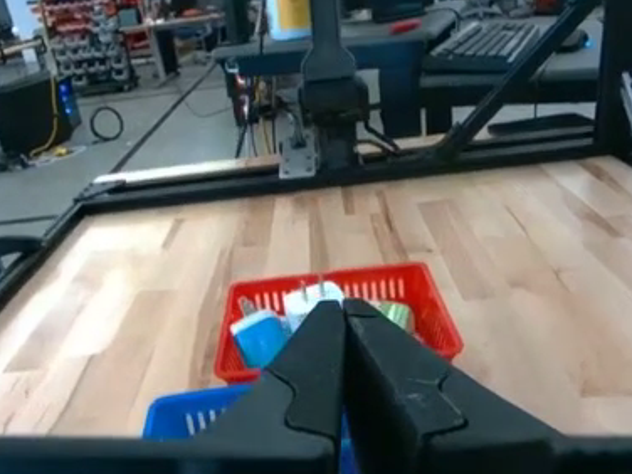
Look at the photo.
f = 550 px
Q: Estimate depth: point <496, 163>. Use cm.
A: 73.7
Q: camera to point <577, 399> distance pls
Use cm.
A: 36.0
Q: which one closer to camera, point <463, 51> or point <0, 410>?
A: point <0, 410>
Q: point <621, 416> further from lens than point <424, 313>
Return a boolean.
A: False
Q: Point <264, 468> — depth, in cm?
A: 3.5
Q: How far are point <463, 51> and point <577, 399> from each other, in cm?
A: 78.8
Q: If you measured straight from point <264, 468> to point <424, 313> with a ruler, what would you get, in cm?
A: 37.6
